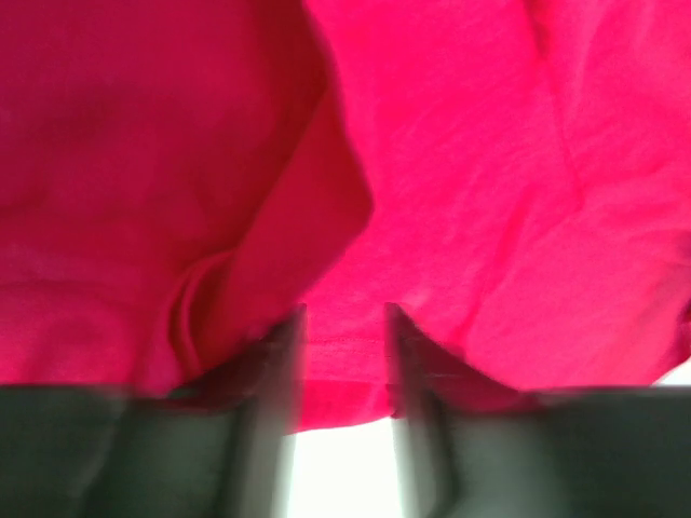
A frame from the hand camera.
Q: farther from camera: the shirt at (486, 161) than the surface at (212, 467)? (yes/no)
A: yes
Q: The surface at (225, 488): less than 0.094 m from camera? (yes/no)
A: yes
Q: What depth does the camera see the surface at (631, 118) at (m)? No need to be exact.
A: 0.20 m
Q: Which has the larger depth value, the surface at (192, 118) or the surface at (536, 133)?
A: the surface at (536, 133)
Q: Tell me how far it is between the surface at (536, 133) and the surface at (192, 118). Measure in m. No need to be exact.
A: 0.14 m
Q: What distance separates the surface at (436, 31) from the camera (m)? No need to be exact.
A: 0.13 m
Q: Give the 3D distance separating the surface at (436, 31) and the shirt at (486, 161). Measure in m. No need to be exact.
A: 0.06 m
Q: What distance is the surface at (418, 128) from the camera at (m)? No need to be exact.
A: 0.14 m
